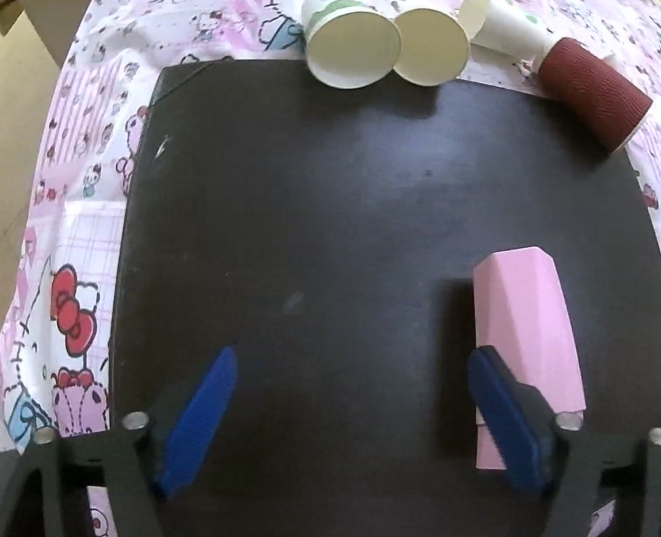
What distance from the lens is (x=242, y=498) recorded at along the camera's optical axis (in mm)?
166

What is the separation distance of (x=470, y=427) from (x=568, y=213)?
196mm

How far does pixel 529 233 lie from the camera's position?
0.240 m

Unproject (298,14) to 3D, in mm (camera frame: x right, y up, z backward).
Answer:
(-32, 228, -260)

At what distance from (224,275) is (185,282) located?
0.95 inches

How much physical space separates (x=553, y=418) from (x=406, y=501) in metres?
0.149

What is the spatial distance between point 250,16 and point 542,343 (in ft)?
1.110

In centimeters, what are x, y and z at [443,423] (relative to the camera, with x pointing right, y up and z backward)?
(6.7, -9.5, -19.4)

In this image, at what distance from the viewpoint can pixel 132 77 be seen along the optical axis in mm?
235

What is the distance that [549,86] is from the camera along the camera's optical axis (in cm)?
28.2

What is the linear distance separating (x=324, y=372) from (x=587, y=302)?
215 millimetres

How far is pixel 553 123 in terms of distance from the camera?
0.281 metres

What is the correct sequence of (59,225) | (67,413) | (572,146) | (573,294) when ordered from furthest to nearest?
(572,146) → (573,294) → (59,225) → (67,413)

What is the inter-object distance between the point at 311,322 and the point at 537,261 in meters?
0.132

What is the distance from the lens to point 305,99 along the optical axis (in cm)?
24.5

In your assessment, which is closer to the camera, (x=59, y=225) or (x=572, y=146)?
(x=59, y=225)

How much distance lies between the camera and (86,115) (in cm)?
23.3

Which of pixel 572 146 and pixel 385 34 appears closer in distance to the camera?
pixel 385 34

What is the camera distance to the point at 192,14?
24.2 cm

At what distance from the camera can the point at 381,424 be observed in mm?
190

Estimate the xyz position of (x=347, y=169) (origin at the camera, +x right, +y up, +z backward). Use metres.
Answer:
(0.011, 0.067, -0.233)

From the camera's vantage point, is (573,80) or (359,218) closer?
(359,218)

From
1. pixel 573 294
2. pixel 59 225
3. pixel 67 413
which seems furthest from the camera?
pixel 573 294
